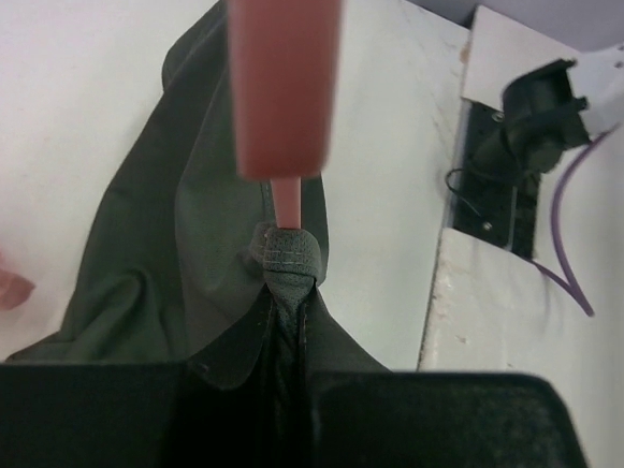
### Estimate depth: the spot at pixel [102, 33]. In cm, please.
It's 46.5 centimetres away.

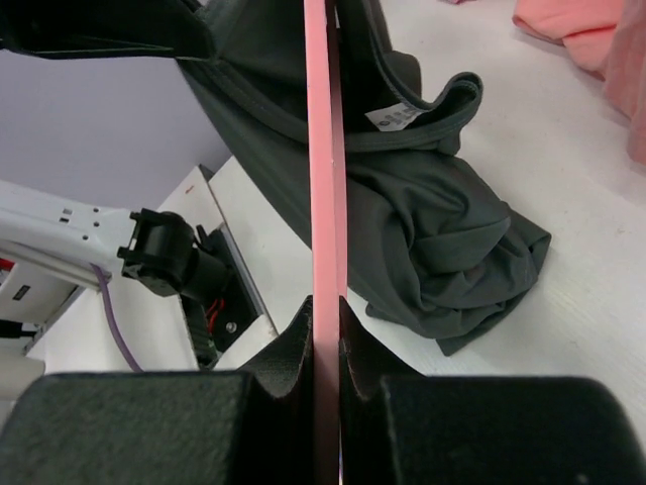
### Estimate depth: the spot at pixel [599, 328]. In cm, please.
It's 29.1 centimetres away.

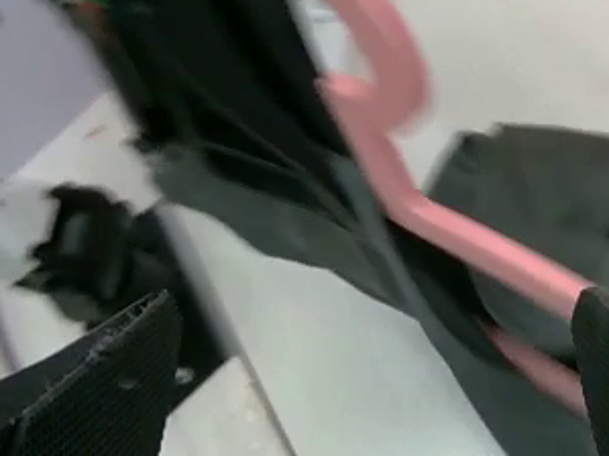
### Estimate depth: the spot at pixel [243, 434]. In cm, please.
It's 60.6 centimetres away.

